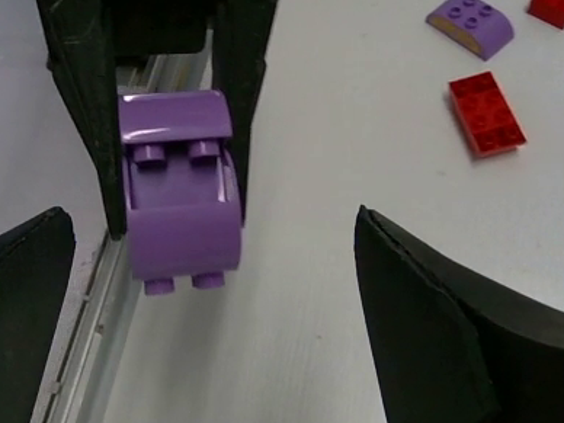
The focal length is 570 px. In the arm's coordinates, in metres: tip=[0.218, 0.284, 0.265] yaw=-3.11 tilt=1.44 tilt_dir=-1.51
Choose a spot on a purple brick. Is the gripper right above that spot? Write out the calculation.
Purple brick: at (464, 19)
Spot straight below the gripper: (233, 258)
Error right in the picture ≈ 0.139 m
Error up in the picture ≈ 0.261 m
Picture right, in the arm's axes = (cos(yaw), sin(yaw)) = (cos(-3.11), sin(-3.11)) = (-1.000, -0.032)
Picture up, in the arm's axes = (-sin(yaw), cos(yaw)) = (0.032, -1.000)
Move = error right × picture right + error up × picture up = 0.139 × (-1.000, -0.032) + 0.261 × (0.032, -1.000) = (-0.131, -0.265) m
Goal = tip + move = (0.218, 0.284) + (-0.131, -0.265) = (0.087, 0.019) m
Distance to move = √((-0.131)² + (-0.265)²) = 0.296 m
Lined up (within 0.02 m)? 0.296 ≥ 0.02, so no
